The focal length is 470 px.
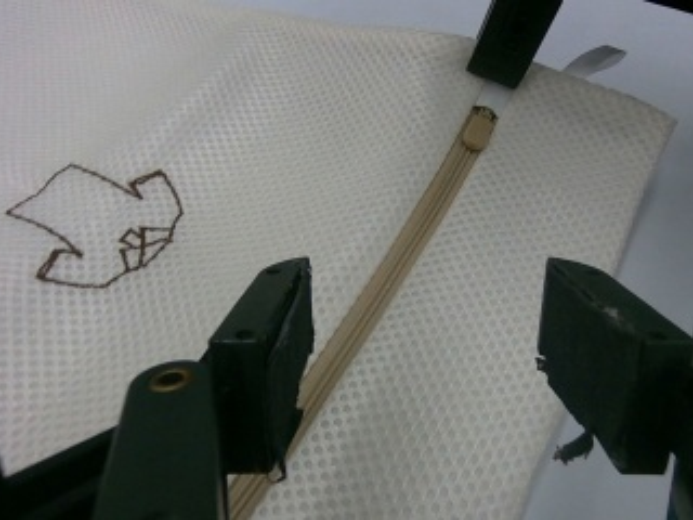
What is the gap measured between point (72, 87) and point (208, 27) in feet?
0.252

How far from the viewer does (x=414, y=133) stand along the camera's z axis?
0.697ft

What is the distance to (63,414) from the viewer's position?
0.494 feet

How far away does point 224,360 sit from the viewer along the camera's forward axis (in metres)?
0.072

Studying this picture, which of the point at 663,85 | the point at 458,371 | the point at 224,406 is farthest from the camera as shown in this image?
the point at 663,85

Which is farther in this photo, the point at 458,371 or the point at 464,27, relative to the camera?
the point at 464,27

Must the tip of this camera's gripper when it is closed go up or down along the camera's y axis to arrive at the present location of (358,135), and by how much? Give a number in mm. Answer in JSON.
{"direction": "up", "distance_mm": 66}

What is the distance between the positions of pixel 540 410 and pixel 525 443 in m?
0.013

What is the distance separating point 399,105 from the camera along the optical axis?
0.719 feet

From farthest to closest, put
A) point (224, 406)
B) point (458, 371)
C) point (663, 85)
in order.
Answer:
point (663, 85), point (458, 371), point (224, 406)

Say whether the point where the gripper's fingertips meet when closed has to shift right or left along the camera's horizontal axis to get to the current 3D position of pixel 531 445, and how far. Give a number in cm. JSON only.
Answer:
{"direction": "right", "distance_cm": 4.0}

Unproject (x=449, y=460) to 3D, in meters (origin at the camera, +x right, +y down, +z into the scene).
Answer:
(0.032, 0.063, 0.145)

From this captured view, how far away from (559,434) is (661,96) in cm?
23.7

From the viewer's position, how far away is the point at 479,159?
206 mm

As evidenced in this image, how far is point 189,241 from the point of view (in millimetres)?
192

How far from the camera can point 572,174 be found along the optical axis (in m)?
0.202

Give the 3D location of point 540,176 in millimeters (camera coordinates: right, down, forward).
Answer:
(86, -37, 202)

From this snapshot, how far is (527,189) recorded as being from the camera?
0.653ft

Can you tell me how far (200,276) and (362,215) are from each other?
6.8 cm

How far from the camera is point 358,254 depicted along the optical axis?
0.184m

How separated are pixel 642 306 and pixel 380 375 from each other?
9.9cm

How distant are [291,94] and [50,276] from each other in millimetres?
131

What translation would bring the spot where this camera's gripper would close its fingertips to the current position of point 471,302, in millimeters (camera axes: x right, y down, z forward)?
(27, 8, 62)

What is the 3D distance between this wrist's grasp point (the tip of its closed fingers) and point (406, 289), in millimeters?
65

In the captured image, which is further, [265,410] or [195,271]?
[195,271]

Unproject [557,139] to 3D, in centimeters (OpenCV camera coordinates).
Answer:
(9.7, -5.5, 20.8)

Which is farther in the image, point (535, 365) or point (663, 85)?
point (663, 85)
